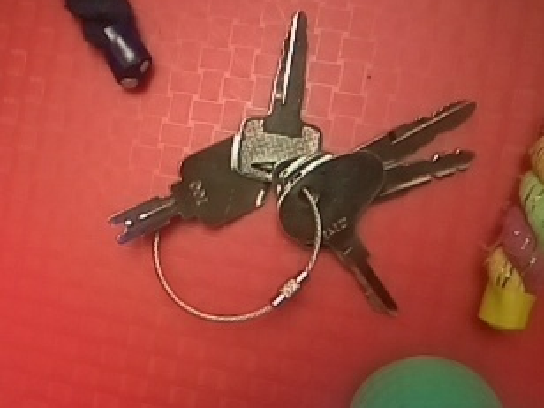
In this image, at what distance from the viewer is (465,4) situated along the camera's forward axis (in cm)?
19.0

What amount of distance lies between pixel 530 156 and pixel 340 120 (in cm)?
5.4

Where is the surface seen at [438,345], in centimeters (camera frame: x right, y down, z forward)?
(5.1, 4.3, 18.8)

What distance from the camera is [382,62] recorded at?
189 millimetres

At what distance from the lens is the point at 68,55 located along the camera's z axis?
188mm

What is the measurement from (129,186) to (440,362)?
105 mm

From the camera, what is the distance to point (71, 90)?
188mm

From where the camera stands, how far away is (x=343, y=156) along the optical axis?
182mm

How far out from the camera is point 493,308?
0.177 m

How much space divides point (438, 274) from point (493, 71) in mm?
62

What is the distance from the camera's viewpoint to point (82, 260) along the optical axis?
0.614 feet

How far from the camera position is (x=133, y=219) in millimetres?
179

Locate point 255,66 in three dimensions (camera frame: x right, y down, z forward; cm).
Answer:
(-0.5, -4.3, 18.9)

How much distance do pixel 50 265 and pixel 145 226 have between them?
0.126 feet

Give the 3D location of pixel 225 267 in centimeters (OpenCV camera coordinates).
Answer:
(-1.4, 2.0, 18.7)

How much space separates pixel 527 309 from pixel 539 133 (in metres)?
0.052

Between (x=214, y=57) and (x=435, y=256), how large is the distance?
0.299 feet

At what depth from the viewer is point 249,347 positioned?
0.615ft
